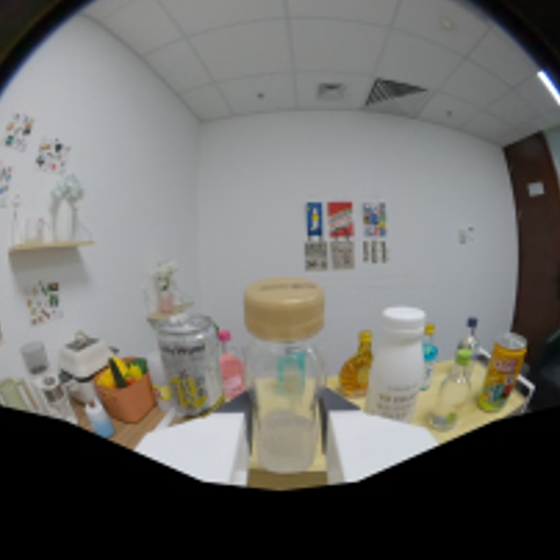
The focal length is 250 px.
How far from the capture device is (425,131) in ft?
5.595

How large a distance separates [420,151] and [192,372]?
245.3cm

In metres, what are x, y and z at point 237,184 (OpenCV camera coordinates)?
(-0.373, -0.828, 1.966)

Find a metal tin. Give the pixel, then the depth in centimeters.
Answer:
[184, 364], 18.2 centimeters

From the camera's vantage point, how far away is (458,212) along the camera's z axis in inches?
70.11

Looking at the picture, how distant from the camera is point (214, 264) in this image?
2073 mm

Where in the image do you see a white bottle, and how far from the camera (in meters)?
[397,364], 0.174 meters

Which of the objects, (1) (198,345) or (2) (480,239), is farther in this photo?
(2) (480,239)

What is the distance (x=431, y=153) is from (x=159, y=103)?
7.735 feet

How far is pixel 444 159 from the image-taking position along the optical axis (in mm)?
1724

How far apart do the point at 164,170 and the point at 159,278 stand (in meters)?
0.769

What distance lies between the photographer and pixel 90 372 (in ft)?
1.879

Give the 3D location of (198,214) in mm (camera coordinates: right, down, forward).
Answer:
(-733, -581, 2032)

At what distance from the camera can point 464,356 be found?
0.593 ft

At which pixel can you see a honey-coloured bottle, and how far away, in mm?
(356, 364), 295 mm

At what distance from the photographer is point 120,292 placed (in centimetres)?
105.2

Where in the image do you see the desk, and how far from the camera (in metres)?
(128, 431), 0.536 metres

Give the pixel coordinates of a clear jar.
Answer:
(284,378)

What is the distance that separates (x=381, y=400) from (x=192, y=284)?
1.959 metres

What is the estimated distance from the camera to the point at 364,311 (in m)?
1.998

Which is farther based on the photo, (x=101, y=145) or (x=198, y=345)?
(x=101, y=145)

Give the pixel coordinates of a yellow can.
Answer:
(500, 372)

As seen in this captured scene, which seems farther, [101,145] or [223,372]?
[101,145]
